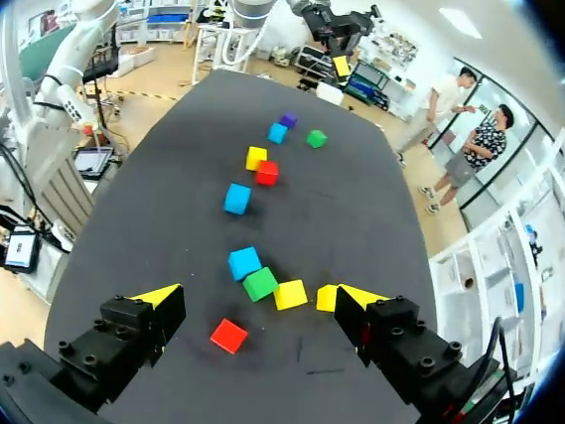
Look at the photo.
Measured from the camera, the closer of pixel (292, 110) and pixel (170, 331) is pixel (170, 331).
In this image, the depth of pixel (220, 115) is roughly 43.4 cm.
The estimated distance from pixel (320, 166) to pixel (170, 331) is 41.6 cm.
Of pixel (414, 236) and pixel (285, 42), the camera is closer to pixel (414, 236).
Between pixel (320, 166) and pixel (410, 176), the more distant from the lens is pixel (410, 176).
